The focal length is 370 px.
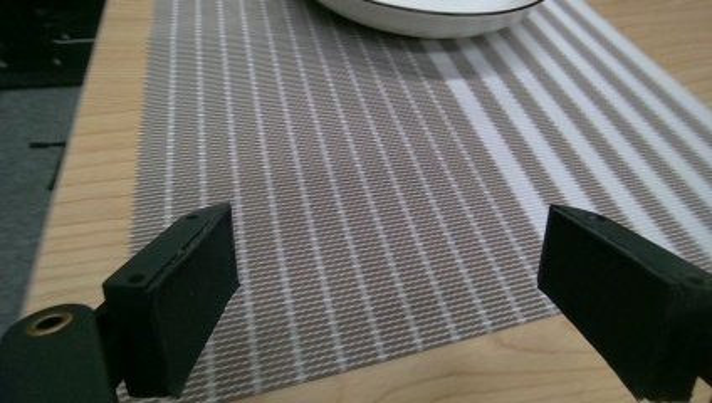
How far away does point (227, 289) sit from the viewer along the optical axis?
0.091m

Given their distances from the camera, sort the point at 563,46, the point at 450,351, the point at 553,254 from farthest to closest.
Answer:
1. the point at 563,46
2. the point at 450,351
3. the point at 553,254

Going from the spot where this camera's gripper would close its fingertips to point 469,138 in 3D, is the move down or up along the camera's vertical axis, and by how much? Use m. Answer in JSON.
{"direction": "up", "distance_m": 0.038}

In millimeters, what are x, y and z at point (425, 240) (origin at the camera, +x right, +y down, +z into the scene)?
(27, 15, 140)

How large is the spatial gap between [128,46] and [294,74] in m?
0.088

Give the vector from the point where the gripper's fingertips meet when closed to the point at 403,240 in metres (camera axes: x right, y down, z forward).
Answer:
(0.009, 0.007, 0.025)

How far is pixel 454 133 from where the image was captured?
0.176 m

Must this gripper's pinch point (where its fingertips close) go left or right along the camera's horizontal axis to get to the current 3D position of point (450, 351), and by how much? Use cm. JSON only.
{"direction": "right", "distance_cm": 2.1}

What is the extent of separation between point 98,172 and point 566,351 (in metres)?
0.184

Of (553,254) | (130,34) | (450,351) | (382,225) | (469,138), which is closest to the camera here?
(553,254)

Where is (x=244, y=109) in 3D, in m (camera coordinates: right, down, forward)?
(-0.052, -0.043, 0.170)

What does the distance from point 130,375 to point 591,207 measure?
0.569ft

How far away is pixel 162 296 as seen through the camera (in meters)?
0.062

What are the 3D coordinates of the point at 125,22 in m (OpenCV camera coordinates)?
(-0.128, -0.099, 0.200)

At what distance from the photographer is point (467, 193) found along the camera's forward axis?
15.5cm

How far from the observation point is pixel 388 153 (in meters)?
0.164

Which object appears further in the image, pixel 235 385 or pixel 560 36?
pixel 560 36

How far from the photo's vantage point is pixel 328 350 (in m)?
0.114

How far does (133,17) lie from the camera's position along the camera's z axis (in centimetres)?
20.3

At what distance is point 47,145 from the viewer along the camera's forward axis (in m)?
0.929

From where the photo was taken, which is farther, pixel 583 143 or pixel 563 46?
pixel 563 46

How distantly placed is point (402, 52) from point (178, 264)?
0.182 meters

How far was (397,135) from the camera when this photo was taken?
0.171 m

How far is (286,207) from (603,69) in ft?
0.704

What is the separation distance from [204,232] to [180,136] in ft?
0.315

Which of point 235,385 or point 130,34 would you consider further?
point 130,34

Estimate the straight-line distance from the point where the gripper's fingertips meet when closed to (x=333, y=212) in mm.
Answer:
35
